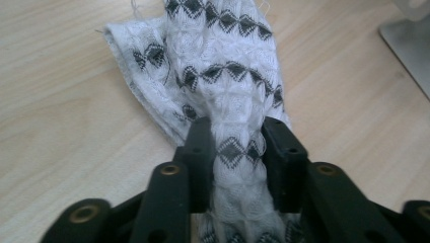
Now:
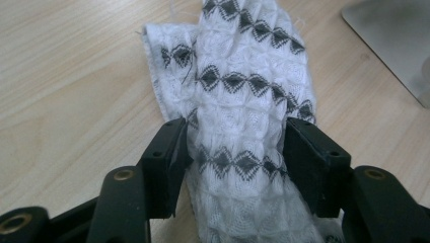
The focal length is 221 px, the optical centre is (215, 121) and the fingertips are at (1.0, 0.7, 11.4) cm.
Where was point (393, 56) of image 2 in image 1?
[426, 77]
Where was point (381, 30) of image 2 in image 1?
[417, 52]
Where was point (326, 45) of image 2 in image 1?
[363, 59]
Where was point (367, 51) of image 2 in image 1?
[402, 69]
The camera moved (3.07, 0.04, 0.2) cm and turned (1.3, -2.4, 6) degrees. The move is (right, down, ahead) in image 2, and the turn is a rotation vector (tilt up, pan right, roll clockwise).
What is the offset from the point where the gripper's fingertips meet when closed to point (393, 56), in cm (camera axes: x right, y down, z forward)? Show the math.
Match in image 1: (426, 77)
Lens distortion: small
With the camera's turn undone = (426, 77) rotated by (-1.3, 2.4, -6) degrees = (437, 57)
Shift in x = 437 - 393 = 44 px
Pixels from centre = 437 - 215 = 222 px
Depth = (focal length * move right - pixels from centre * move ahead) / shift = (221 * 3.07 - 222 * 0.2) / 44 = (678.47 - 44.4) / 44 = 634.07 / 44 = 14.4 cm
Right of the camera ~ 11.8 cm
Down from the camera ~ -4.3 cm
Offset = (right, down, depth) - fingertips = (11.8, -4.3, 14.4) - (1.0, 0.7, 11.4) = (10.8, -5.0, 3.0) cm
Would closing now pinch that exact spot? no
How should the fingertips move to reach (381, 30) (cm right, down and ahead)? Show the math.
Match in image 1: (417, 52)
Lens distortion: small
With the camera's turn undone = (417, 52) rotated by (-1.3, 2.4, -6) degrees = (424, 33)
Shift in x = 424 - 381 = 43 px
Pixels from centre = 424 - 215 = 209 px
Depth = (focal length * move right - pixels from centre * move ahead) / shift = (221 * 3.07 - 209 * 0.2) / 43 = (678.47 - 41.8) / 43 = 636.67 / 43 = 14.8 cm
Right of the camera ~ 11.3 cm
Down from the camera ~ -6.2 cm
Offset = (right, down, depth) - fingertips = (11.3, -6.2, 14.8) - (1.0, 0.7, 11.4) = (10.3, -6.9, 3.4) cm
Would closing now pinch that exact spot? no
